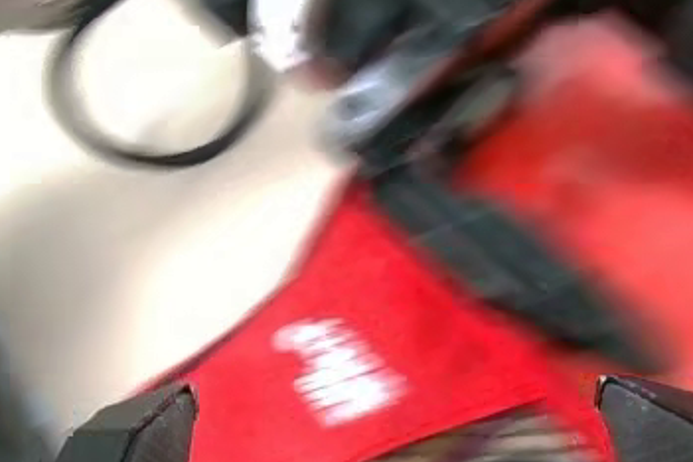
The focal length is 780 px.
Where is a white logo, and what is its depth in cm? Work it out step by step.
Pixel: (346, 382)
Edge pixels: (305, 398), (362, 341)
Span in pixels = √((362 − 305)² + (398 − 341)²) = 81 px
Actual span ≈ 2.1 cm
Distance from the camera = focal length × actual span ÷ span in pixels = 780 × 2.1 ÷ 81 = 20.2 cm
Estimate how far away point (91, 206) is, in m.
0.285
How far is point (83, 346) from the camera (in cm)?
25.3
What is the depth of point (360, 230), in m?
0.215
